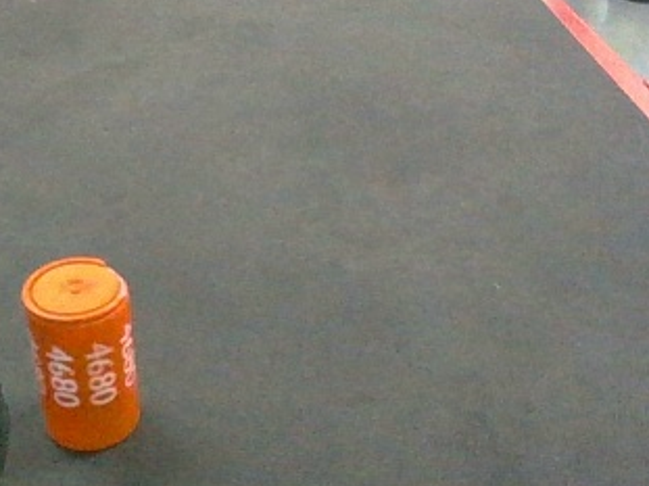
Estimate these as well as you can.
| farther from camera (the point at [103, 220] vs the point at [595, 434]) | The point at [103, 220]. |
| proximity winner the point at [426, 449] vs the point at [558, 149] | The point at [426, 449]. |
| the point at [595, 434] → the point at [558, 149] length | 352mm. |
